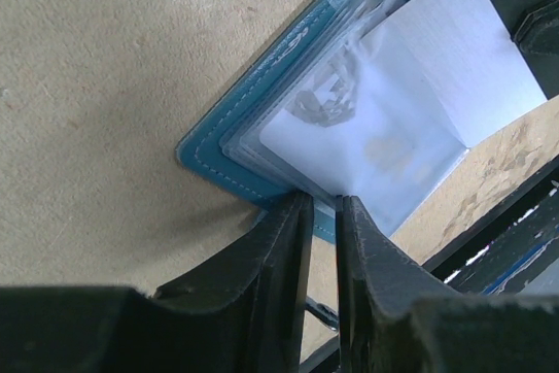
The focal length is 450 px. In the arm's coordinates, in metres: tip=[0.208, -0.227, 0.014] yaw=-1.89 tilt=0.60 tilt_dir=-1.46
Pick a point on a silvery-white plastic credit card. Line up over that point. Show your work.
Silvery-white plastic credit card: at (459, 54)
Going straight down, the gripper lands at: (322, 201)
Offset right in the image ≈ 0.042 m
Offset up in the image ≈ 0.048 m
Image right, in the arm's axes = (cos(yaw), sin(yaw)) = (cos(-1.89), sin(-1.89)) = (-0.314, -0.949)
Image up, in the arm's axes = (-sin(yaw), cos(yaw)) = (0.949, -0.314)
Move = offset right × image right + offset up × image up = 0.042 × (-0.314, -0.949) + 0.048 × (0.949, -0.314) = (0.032, -0.055) m
New position = tip + move = (0.208, -0.227) + (0.032, -0.055) = (0.240, -0.282) m
Length of the move = √(0.032² + (-0.055)²) = 0.064 m
Lined up to begin with (within 0.02 m)? 0.064 ≥ 0.02, so no
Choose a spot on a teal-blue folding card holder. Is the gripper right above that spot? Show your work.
Teal-blue folding card holder: at (212, 155)
Going straight down, the gripper lands at: (322, 201)
Offset right in the image ≈ -0.032 m
Offset up in the image ≈ 0.029 m
Image right, in the arm's axes = (cos(yaw), sin(yaw)) = (cos(-1.89), sin(-1.89)) = (-0.314, -0.949)
Image up, in the arm's axes = (-sin(yaw), cos(yaw)) = (0.949, -0.314)
Move = offset right × image right + offset up × image up = -0.032 × (-0.314, -0.949) + 0.029 × (0.949, -0.314) = (0.038, 0.021) m
New position = tip + move = (0.208, -0.227) + (0.038, 0.021) = (0.246, -0.206) m
Length of the move = √(0.038² + 0.021²) = 0.043 m
Lined up (within 0.02 m)? 0.043 ≥ 0.02, so no
